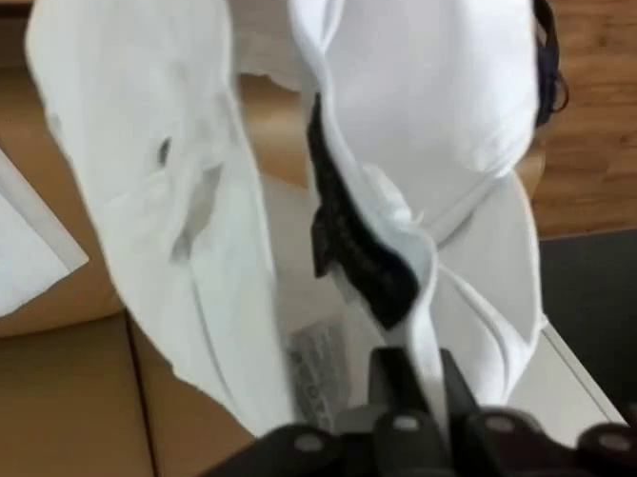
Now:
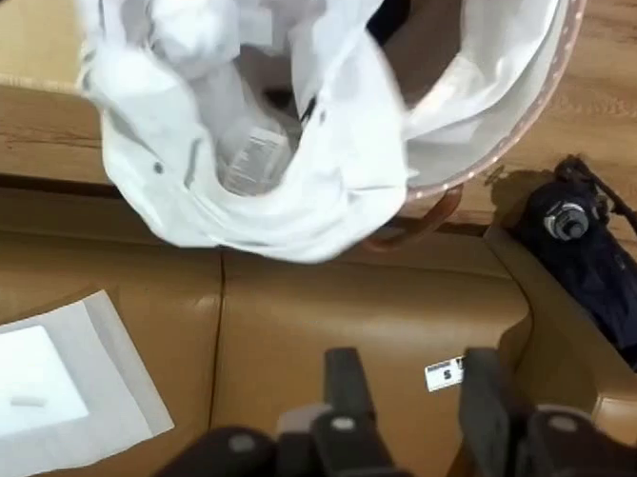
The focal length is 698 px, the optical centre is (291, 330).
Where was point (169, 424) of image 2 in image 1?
[83, 258]
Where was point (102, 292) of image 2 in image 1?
out of view
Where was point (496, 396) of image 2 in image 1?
on the gripper
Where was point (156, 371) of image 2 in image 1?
[57, 206]
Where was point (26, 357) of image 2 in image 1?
out of view
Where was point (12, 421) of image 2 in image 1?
out of view
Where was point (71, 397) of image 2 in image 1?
out of view
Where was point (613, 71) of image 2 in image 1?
out of view
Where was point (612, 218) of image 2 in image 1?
out of view
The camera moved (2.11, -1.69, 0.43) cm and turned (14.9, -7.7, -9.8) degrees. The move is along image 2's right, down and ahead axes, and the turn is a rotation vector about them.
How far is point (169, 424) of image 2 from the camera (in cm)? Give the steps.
Match in image 1: (83, 258)
Lens distortion: small
With the camera's turn undone = (83, 258) rotated by (-14.9, 7.7, 9.8) degrees = (181, 414)
Disparity in x = 181 - 169 = 12 px
Pixels from centre = 181 - 291 = -110 px
Depth = (focal length * move right - pixels from centre * move ahead) / disparity = (698 * 2.11 - (-110) * 0.43) / 12 = (1472.78 - (-47.3)) / 12 = 1520.08 / 12 = 126.7 cm
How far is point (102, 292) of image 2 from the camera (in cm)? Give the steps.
Match in image 1: out of view, so can't triangulate
Depth by eye: about 110.5 cm
